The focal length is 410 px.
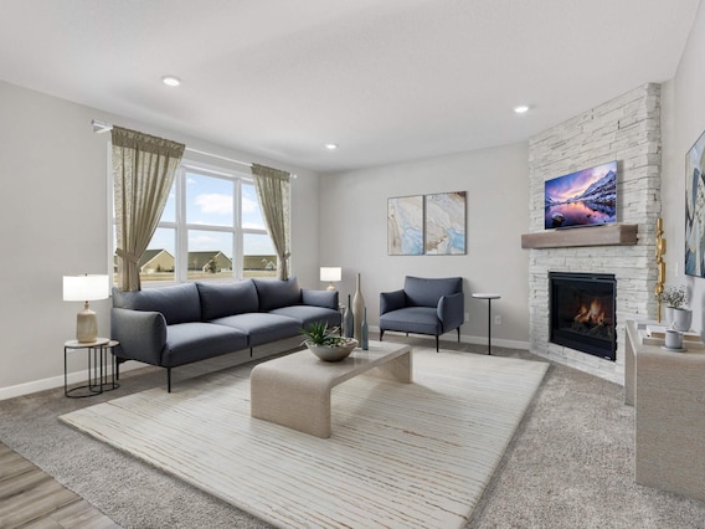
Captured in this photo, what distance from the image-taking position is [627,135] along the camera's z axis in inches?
146

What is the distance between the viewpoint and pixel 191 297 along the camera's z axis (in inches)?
174

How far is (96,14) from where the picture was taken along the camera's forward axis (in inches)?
95.5

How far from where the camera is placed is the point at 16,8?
7.74 ft

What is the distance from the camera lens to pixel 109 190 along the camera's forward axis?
4087 mm

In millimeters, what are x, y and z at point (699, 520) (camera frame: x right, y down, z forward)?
(1494, 1103, 1779)

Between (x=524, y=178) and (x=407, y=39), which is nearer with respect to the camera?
(x=407, y=39)

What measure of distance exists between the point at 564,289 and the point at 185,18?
4.29 metres

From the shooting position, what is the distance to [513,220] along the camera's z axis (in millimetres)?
5250

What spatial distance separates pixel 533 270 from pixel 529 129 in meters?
1.61

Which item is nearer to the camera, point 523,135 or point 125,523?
point 125,523

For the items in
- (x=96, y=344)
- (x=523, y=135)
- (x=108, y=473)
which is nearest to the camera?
(x=108, y=473)

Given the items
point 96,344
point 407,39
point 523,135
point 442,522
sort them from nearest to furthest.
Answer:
point 442,522
point 407,39
point 96,344
point 523,135

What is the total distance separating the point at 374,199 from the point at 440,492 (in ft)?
16.1

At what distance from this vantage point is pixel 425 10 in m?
2.43

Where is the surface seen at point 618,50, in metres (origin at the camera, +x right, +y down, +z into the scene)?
(1.88, -1.51, 2.91)

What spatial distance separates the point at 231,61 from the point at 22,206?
7.24 ft

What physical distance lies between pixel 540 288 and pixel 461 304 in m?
0.96

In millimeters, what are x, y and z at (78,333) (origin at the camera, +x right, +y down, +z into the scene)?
(-2308, 581, 3455)

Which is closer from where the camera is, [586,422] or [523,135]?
[586,422]

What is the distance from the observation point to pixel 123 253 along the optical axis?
160 inches

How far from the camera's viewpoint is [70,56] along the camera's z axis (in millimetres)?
2931

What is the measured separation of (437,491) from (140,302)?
3.17 metres
